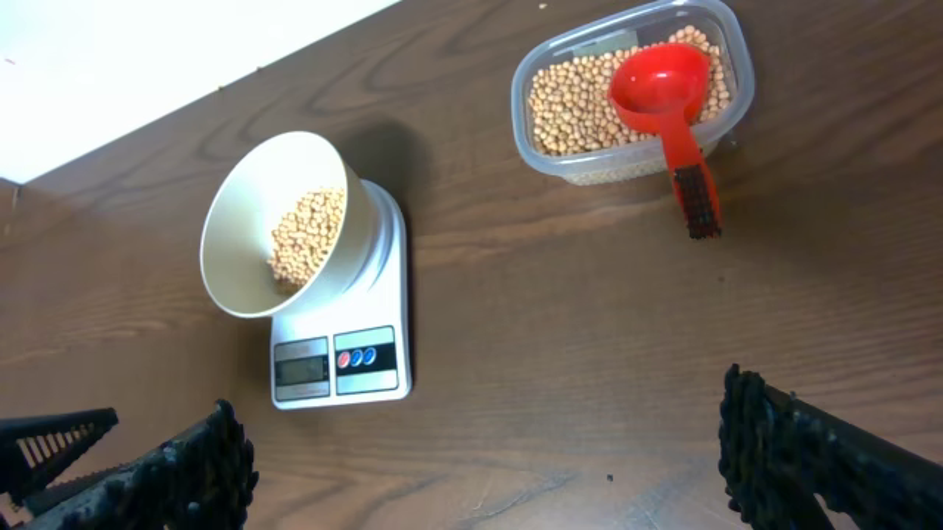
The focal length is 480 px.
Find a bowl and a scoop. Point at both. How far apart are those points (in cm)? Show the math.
Bowl: at (292, 167), depth ≈ 44.9 cm
Scoop: at (659, 80), depth ≈ 34.6 cm
Difference in the image plane ≈ 30.7 cm
Depth difference = 44.9 - 34.6 = 10.3 cm
Total distance = sqrt(difference in the image plane^2 + depth difference^2) = sqrt(30.7^2 + 10.3^2) = 32.4 cm
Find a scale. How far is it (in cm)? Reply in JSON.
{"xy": [339, 346], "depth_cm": 43.5}
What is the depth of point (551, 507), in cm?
33.8
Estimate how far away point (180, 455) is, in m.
0.073
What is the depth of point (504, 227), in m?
0.421
